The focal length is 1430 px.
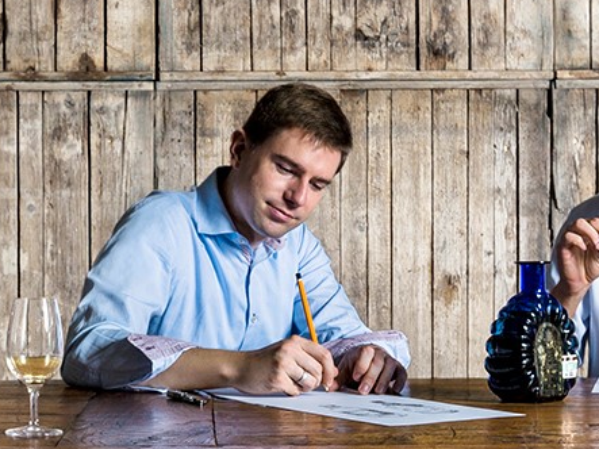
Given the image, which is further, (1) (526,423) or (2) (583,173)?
(2) (583,173)

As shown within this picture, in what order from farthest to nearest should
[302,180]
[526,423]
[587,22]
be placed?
[587,22] > [302,180] > [526,423]

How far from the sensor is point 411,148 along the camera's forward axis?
3727mm

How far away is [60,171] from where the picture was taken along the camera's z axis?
12.4ft

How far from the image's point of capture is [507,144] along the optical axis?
3.71 metres

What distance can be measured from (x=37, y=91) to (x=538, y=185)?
52.3 inches

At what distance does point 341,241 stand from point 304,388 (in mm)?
1543

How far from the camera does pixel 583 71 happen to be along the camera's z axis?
3.68 metres

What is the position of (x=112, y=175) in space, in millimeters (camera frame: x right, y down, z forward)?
(-481, -129, 3779)

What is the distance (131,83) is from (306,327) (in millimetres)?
1040

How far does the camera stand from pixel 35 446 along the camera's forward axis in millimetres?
1757

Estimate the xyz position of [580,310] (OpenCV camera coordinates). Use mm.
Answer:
(579, 178, 2916)

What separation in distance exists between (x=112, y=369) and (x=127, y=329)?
181 millimetres

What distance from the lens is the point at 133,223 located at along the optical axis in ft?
9.11

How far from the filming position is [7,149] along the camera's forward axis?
3801mm

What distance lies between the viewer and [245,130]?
2.90 m

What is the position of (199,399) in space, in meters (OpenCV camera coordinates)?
(-0.15, 0.26, 2.18)

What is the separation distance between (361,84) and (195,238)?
101 centimetres

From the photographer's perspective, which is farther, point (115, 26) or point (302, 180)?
point (115, 26)

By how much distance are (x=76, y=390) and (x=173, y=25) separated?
1552 millimetres

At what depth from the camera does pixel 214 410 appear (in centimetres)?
209

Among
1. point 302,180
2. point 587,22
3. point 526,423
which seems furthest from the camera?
point 587,22

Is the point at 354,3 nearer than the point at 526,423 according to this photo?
No
